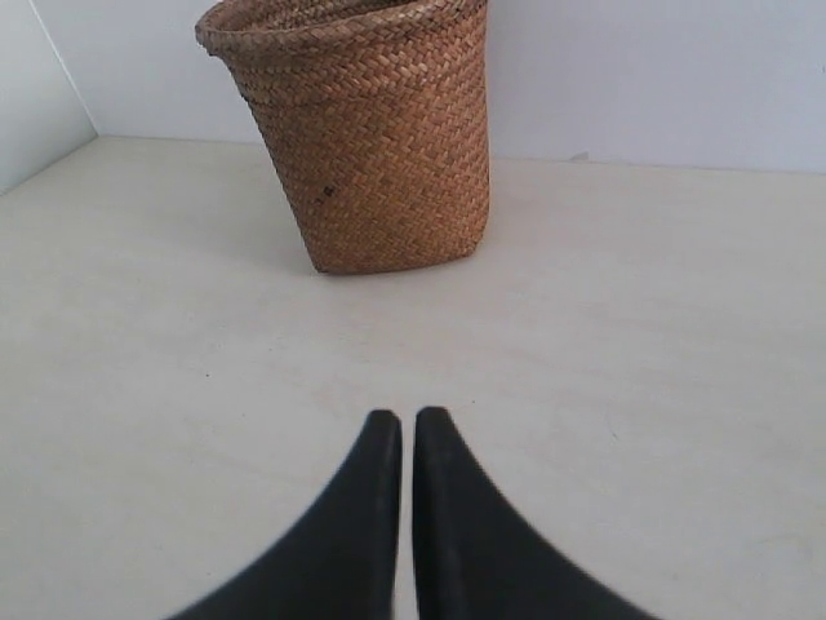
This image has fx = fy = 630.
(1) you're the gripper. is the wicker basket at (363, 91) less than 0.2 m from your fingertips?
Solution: no
